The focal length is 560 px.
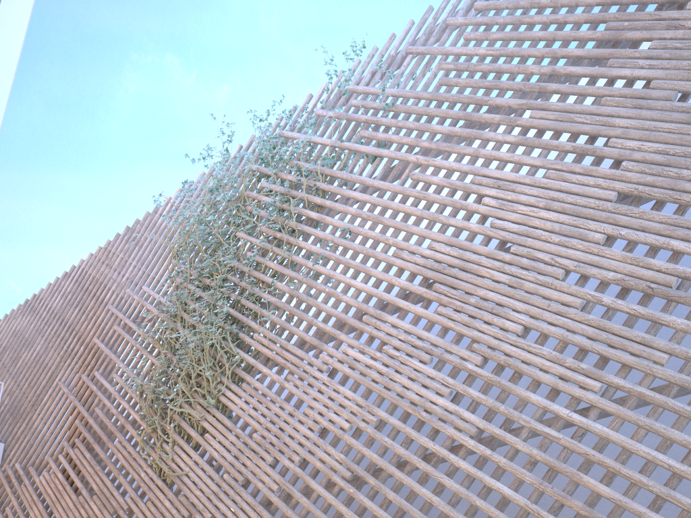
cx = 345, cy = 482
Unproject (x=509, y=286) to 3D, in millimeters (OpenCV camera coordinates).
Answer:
(615, -734, 2079)

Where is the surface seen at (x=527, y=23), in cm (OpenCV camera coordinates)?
(79, -199, 241)

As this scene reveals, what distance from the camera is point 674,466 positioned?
1.58 m

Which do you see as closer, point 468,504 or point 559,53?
point 559,53

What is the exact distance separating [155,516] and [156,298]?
4.82 ft

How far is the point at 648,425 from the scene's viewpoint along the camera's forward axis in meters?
1.65

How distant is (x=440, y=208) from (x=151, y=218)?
2.43 m

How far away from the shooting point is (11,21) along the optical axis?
43 cm

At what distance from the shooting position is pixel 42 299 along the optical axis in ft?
15.1

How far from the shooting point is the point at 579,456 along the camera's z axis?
296 cm

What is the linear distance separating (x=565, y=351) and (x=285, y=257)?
1.65m

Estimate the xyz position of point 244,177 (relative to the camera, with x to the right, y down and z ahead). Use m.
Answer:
(-0.57, -1.73, 3.16)

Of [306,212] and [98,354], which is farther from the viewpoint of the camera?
[98,354]

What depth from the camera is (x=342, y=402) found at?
234cm

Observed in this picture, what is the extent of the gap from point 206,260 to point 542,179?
1940 millimetres

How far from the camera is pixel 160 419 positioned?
3.03 metres

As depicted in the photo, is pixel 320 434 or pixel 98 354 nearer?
pixel 320 434

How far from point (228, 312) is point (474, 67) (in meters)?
1.61

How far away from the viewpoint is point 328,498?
2.23m

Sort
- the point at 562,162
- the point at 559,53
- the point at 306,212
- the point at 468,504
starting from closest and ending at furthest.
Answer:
the point at 562,162 → the point at 559,53 → the point at 306,212 → the point at 468,504

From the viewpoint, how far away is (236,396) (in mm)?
2738

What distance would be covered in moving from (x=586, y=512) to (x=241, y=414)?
1.63 metres

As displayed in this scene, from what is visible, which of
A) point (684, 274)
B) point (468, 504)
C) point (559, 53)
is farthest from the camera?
point (468, 504)
